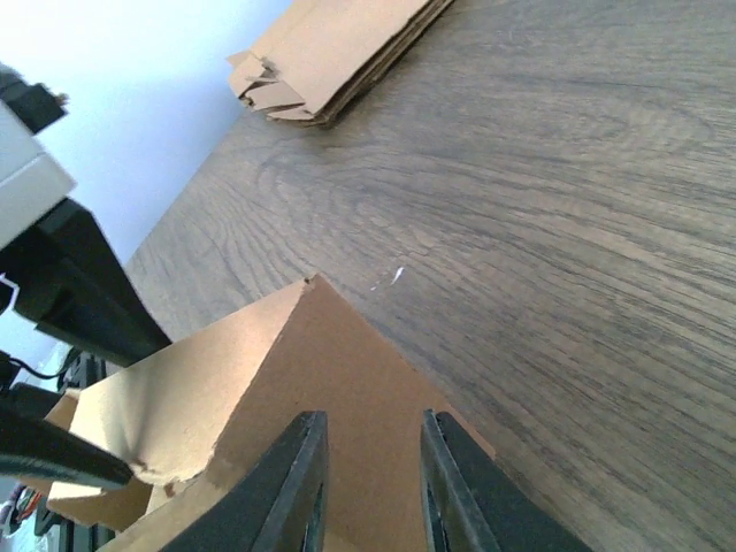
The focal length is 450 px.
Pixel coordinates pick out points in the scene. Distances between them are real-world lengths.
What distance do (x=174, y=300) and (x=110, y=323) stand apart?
0.287m

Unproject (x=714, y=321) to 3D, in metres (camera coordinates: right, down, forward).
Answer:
(0.113, 0.015, 0.144)

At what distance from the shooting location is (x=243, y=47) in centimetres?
68.4

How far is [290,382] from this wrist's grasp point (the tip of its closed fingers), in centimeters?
2.5

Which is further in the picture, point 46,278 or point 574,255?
point 574,255

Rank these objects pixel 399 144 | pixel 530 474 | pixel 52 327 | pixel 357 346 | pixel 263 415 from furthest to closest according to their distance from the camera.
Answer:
1. pixel 399 144
2. pixel 52 327
3. pixel 530 474
4. pixel 357 346
5. pixel 263 415

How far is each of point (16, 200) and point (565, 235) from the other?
0.192 meters

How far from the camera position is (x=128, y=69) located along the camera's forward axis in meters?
0.622

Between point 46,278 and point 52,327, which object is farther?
point 52,327

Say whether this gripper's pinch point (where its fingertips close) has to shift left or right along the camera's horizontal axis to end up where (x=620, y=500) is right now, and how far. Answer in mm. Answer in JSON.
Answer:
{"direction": "right", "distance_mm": 77}

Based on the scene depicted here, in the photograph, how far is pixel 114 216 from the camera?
676 mm

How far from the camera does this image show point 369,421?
0.395ft

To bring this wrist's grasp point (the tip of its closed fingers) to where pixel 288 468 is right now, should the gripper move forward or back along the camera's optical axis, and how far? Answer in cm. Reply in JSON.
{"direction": "back", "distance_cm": 2.6}

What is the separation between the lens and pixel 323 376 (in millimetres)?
115

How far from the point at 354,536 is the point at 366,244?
20.2 cm

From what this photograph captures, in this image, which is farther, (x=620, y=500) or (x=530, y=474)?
(x=530, y=474)

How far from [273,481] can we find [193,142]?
0.720 m

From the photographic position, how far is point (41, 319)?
0.183 m

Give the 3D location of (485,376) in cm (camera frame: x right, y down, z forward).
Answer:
(5.0, 4.2, 18.8)

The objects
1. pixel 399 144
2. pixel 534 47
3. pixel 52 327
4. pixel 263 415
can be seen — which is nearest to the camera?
pixel 263 415

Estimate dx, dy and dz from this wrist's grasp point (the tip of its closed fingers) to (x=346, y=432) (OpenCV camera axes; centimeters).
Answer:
(-0.6, 0.6, 1.9)

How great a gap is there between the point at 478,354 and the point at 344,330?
92mm

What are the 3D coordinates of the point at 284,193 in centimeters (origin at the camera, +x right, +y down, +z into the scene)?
(-7.5, -7.6, 41.3)

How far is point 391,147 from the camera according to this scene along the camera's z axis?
0.331 metres

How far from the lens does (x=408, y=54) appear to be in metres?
0.392

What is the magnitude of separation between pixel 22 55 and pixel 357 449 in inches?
27.62

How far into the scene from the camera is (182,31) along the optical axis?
0.638m
